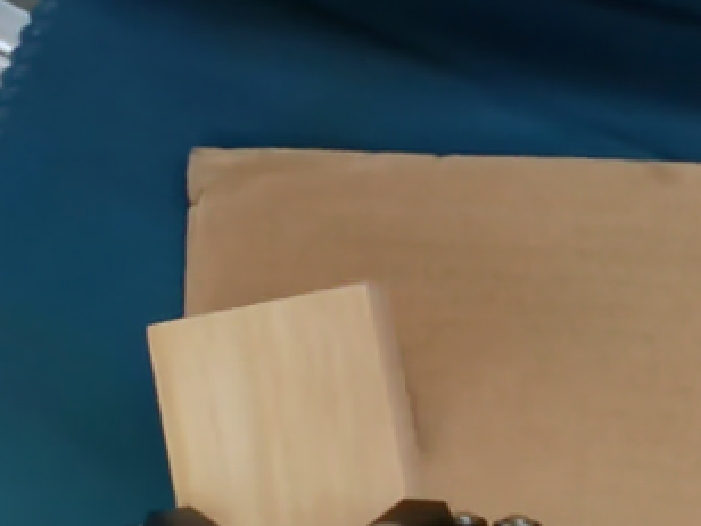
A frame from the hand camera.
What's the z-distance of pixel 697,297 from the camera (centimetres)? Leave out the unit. 31.2
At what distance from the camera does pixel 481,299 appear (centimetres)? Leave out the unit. 31.7
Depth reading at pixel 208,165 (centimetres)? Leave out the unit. 32.3
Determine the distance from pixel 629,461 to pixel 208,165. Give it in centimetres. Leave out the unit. 15.8
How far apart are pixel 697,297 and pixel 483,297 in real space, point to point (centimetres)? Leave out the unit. 6.3
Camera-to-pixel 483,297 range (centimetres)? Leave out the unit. 31.7
